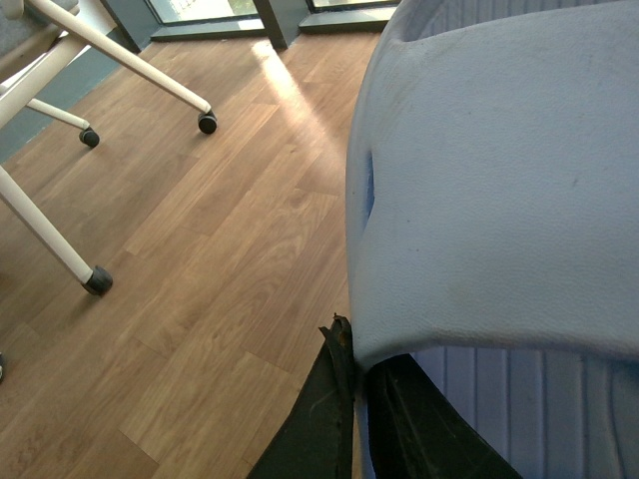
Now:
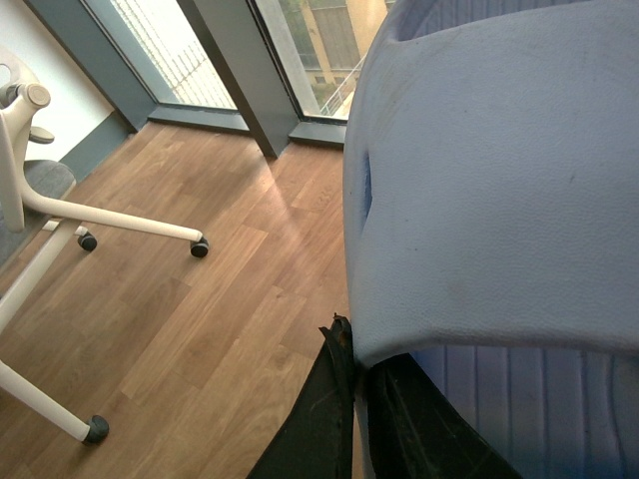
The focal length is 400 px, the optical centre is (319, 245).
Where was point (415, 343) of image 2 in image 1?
on the gripper
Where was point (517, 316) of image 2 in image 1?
on the gripper
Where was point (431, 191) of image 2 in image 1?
moved
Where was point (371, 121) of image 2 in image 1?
on the gripper
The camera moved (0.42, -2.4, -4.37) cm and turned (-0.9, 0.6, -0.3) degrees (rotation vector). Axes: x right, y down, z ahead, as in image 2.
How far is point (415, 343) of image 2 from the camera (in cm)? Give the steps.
Same point in image 1: it moves with the camera, so can't triangulate
Estimated depth: about 6.9 cm
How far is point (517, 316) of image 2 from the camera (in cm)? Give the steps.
Same point in image 1: it moves with the camera, so can't triangulate
Estimated depth: about 6.0 cm
